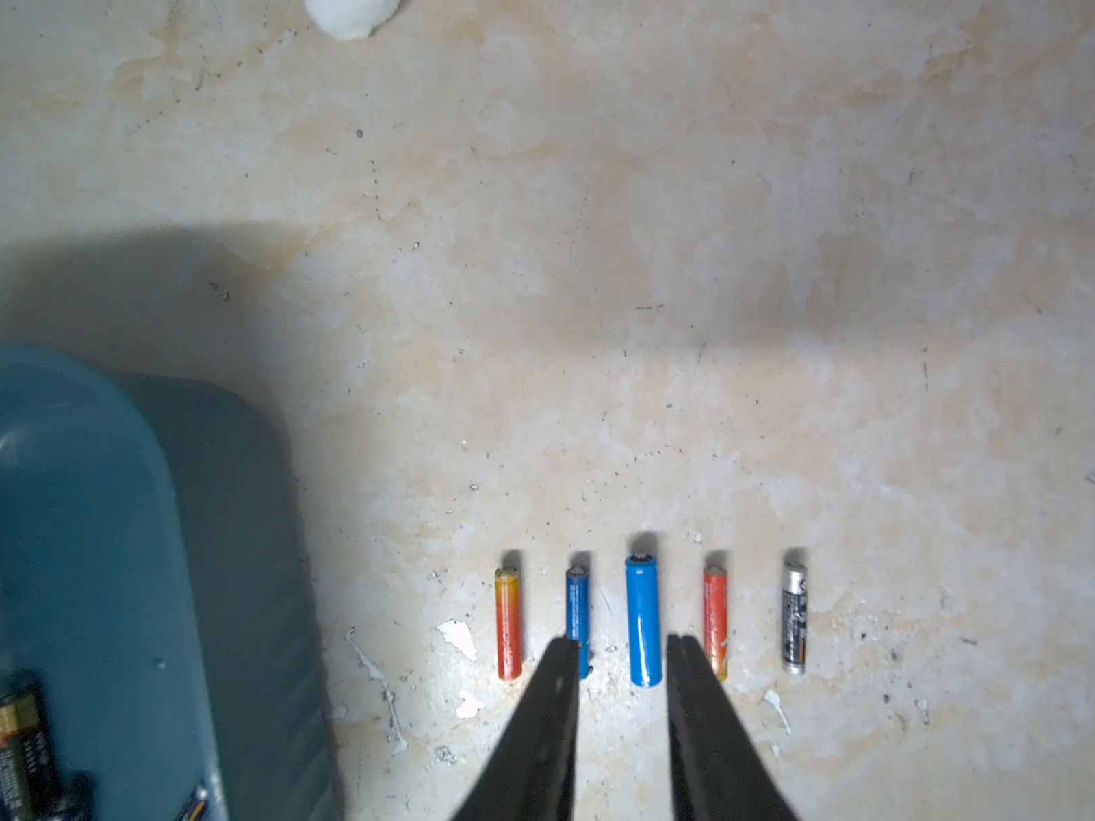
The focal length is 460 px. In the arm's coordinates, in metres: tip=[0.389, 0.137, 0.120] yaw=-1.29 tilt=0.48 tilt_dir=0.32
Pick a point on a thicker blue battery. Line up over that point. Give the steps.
Thicker blue battery: at (640, 566)
Where the gripper would land: (607, 530)
Error right in the image ≈ 0.013 m
Error up in the image ≈ -0.011 m
Image right, in the arm's axes = (cos(yaw), sin(yaw)) = (cos(-1.29), sin(-1.29)) = (0.277, -0.961)
Image up, in the arm's axes = (-sin(yaw), cos(yaw)) = (0.961, 0.277)
Move = error right × image right + error up × image up = 0.013 × (0.277, -0.961) + (-0.011) × (0.961, 0.277) = (-0.007, -0.016) m
New position = tip + move = (0.389, 0.137) + (-0.007, -0.016) = (0.382, 0.121) m
Length of the move = √((-0.007)² + (-0.016)²) = 0.017 m
Lined up before the move (within 0.02 m)? 0.017 < 0.02, so yes
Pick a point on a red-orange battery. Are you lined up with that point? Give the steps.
Red-orange battery: at (504, 579)
Where the gripper would land: (607, 530)
Error right in the image ≈ -0.044 m
Error up in the image ≈ -0.018 m
Image right, in the arm's axes = (cos(yaw), sin(yaw)) = (cos(-1.29), sin(-1.29)) = (0.277, -0.961)
Image up, in the arm's axes = (-sin(yaw), cos(yaw)) = (0.961, 0.277)
Move = error right × image right + error up × image up = -0.044 × (0.277, -0.961) + (-0.018) × (0.961, 0.277) = (-0.029, 0.037) m
New position = tip + move = (0.389, 0.137) + (-0.029, 0.037) = (0.360, 0.174) m
Length of the move = √((-0.029)² + 0.037²) = 0.047 m
Lined up (within 0.02 m)? 0.047 ≥ 0.02, so no
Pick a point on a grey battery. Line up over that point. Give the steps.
Grey battery: at (796, 574)
Where the gripper would land: (607, 530)
Error right in the image ≈ 0.080 m
Error up in the image ≈ -0.016 m
Image right, in the arm's axes = (cos(yaw), sin(yaw)) = (cos(-1.29), sin(-1.29)) = (0.277, -0.961)
Image up, in the arm's axes = (-sin(yaw), cos(yaw)) = (0.961, 0.277)
Move = error right × image right + error up × image up = 0.080 × (0.277, -0.961) + (-0.016) × (0.961, 0.277) = (0.007, -0.081) m
New position = tip + move = (0.389, 0.137) + (0.007, -0.081) = (0.396, 0.056) m
Length of the move = √(0.007² + (-0.081)²) = 0.081 m
Lined up before the move (within 0.02 m)? 0.081 ≥ 0.02, so no
